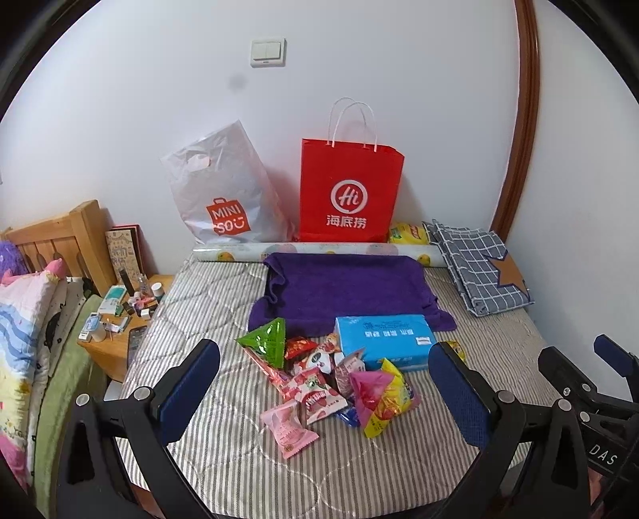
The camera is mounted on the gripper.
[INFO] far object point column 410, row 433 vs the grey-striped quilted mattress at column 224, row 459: point column 410, row 433
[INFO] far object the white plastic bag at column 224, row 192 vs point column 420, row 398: the white plastic bag at column 224, row 192
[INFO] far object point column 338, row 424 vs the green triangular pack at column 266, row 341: the green triangular pack at column 266, row 341
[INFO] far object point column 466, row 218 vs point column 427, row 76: point column 466, row 218
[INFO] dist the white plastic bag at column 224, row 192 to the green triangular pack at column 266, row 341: 33 cm
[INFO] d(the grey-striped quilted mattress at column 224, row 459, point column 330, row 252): 47 cm
